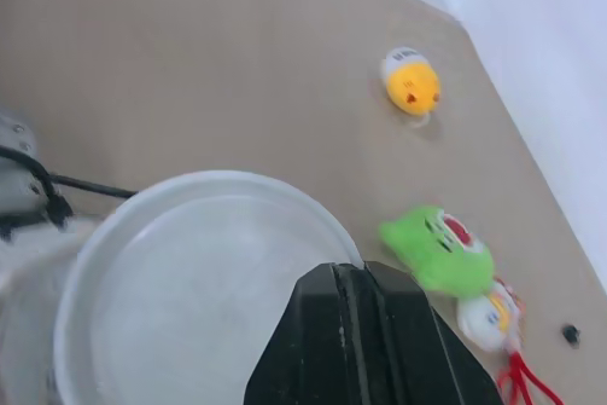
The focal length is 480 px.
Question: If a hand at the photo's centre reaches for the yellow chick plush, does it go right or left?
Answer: right

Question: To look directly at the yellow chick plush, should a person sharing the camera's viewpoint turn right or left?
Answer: right

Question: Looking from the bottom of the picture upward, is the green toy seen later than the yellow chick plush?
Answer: no

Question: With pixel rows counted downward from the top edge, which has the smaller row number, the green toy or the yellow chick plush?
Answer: the yellow chick plush

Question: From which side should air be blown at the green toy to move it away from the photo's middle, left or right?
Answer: left

